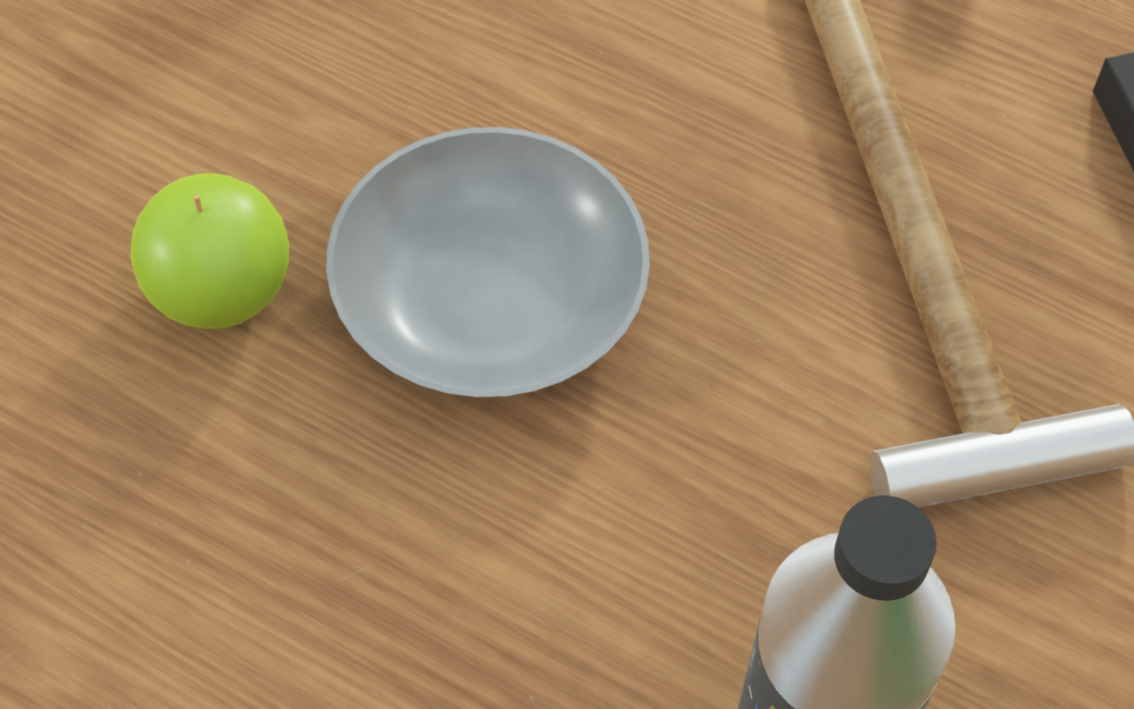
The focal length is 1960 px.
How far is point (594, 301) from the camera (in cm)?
87.8
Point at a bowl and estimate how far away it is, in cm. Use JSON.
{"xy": [487, 261], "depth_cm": 89.4}
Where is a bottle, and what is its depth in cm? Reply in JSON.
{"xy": [855, 618], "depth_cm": 62.0}
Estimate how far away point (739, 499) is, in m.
0.839
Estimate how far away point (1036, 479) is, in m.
0.829
